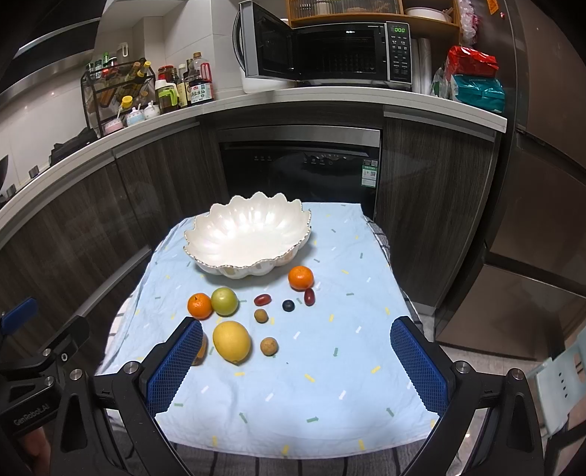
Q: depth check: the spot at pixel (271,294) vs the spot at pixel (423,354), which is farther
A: The spot at pixel (271,294).
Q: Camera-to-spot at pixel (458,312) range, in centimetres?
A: 57.3 cm.
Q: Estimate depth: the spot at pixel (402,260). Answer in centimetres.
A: 72.4 cm.
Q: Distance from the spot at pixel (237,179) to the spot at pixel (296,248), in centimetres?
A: 56.0 cm.
